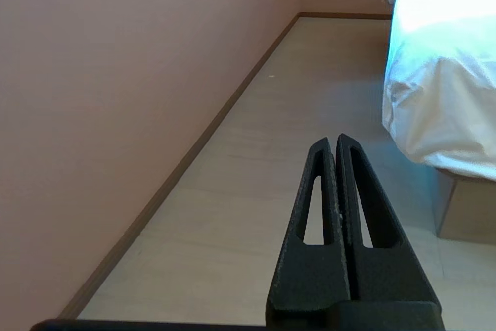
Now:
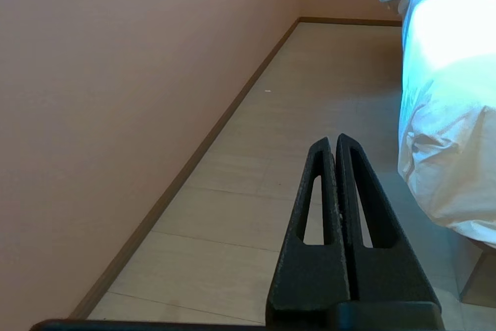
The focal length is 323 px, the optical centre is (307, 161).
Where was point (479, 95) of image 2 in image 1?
[437, 49]
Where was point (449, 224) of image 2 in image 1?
[421, 159]
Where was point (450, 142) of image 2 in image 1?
[416, 85]
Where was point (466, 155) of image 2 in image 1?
[429, 96]
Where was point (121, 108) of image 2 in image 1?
[152, 78]
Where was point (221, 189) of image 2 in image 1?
[233, 156]
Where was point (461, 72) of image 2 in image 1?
[425, 34]
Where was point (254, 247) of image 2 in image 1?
[264, 199]
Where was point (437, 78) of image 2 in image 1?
[409, 39]
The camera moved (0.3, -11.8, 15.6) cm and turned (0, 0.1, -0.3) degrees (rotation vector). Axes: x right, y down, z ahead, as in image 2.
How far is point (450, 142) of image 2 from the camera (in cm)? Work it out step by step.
In image 1: (416, 85)
Lens distortion: small
Without the rotation = (416, 85) rotated by (0, -0.1, 0.3) degrees = (416, 86)
Shift in y = 86 − 142 = -56 px
Pixels from centre = 86 − 161 = -75 px
Depth = (focal length × move down − pixels from centre × move ahead) ÷ shift = (323 × (-11.8) − (-75) × 15.6) ÷ (-56) = (-3811.4 − (-1170)) ÷ (-56) = -2641.4 ÷ (-56) = 47.2 cm
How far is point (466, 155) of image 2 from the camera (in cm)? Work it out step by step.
In image 1: (429, 96)
Lens distortion: small
Without the rotation = (429, 96) rotated by (0, -0.1, 0.3) degrees = (429, 97)
Shift in y = 97 − 155 = -58 px
Pixels from centre = 97 − 161 = -64 px
Depth = (focal length × move down − pixels from centre × move ahead) ÷ shift = (323 × (-11.8) − (-64) × 15.6) ÷ (-58) = (-3811.4 − (-998.4)) ÷ (-58) = -2813 ÷ (-58) = 48.5 cm
